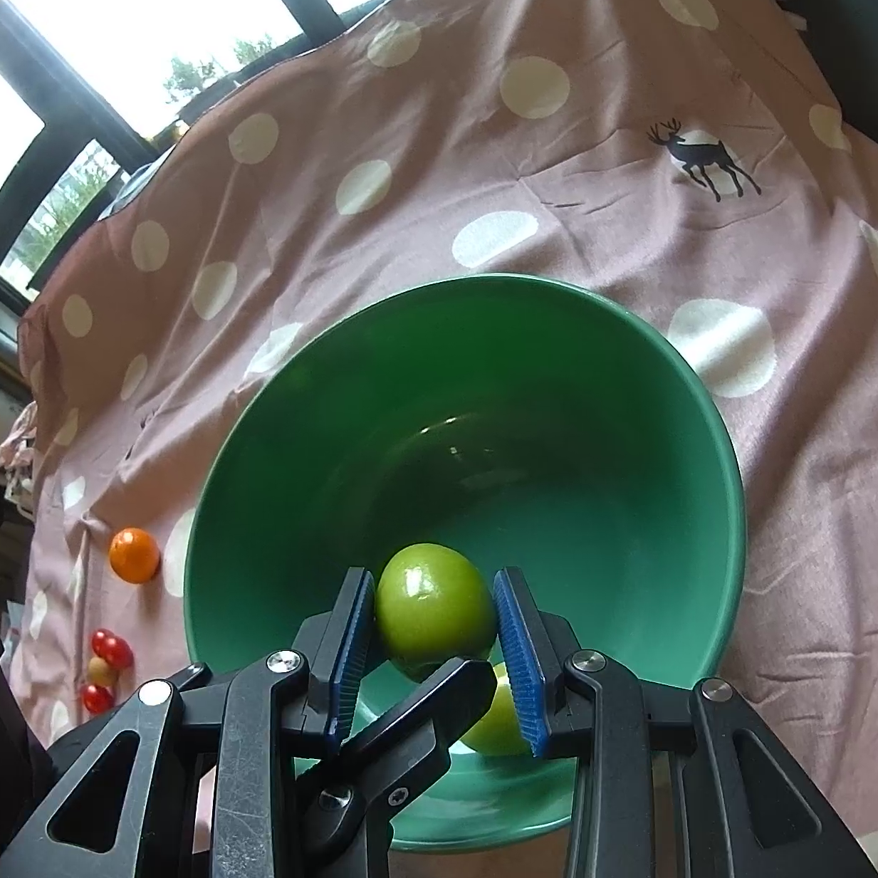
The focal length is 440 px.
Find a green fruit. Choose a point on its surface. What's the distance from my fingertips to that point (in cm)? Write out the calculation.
Where the fingertips would meet: at (436, 587), depth: about 12.9 cm
Green fruit: at (436, 612), depth: about 10.5 cm
Ahead = object depth - fingertip depth = 10.5 - 12.9 = -2.4 cm
Right of the fingertips: about 0.0 cm
Down from the fingertips: about 0.0 cm
Total distance = sqrt(ahead^2 + right^2 + down^2) = sqrt((-2.4)^2 + 0.0^2 + 0.0^2) = 2.4 cm
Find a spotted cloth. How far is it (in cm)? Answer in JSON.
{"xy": [547, 127], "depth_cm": 29.7}
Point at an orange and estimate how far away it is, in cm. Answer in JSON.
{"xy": [135, 555], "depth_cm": 28.8}
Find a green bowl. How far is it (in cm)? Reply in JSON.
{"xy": [507, 419], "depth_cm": 20.6}
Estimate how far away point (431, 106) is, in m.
0.333
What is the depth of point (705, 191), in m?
0.234
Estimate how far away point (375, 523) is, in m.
0.226
